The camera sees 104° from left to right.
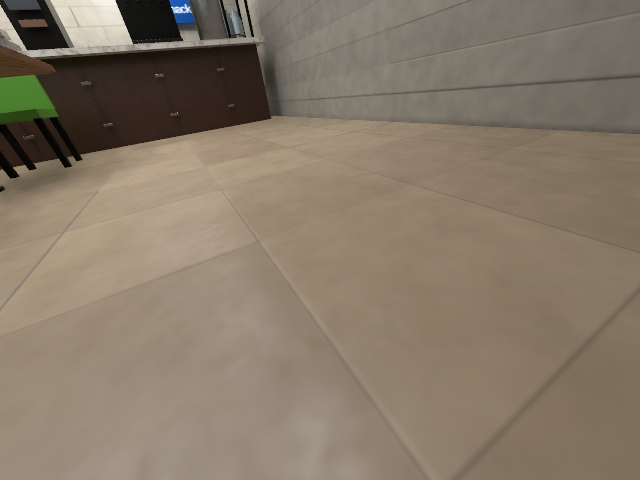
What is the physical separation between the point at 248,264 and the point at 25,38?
14.133 feet

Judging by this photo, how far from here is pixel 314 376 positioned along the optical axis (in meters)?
0.356

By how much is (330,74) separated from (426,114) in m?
1.419

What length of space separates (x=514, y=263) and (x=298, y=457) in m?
0.509

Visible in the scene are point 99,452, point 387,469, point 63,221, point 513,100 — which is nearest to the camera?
point 387,469

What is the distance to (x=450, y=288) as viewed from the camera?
0.465m

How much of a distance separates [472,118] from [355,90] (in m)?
1.306

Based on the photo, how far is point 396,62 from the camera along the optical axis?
2004mm

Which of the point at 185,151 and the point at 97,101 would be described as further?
the point at 97,101

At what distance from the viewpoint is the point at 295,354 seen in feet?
1.277

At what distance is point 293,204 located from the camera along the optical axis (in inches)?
35.61

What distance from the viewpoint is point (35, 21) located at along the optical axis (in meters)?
2.659

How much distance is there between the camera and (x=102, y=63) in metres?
2.997

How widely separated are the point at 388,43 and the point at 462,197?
1.903m

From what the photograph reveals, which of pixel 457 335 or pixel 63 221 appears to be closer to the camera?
pixel 457 335

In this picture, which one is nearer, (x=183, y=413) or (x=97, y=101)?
(x=183, y=413)

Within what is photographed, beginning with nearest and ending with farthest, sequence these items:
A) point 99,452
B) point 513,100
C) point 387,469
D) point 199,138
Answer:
point 387,469, point 99,452, point 513,100, point 199,138

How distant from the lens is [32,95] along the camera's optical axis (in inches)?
95.13

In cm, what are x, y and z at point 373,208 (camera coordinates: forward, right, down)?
(79.3, 17.0, -10.0)

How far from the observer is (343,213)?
0.790 m

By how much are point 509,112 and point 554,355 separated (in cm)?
164.9

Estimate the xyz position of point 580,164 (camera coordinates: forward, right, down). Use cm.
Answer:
(88.1, 92.2, -26.7)

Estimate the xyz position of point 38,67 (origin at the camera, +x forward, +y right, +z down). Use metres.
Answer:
(1.776, -2.007, -1.230)
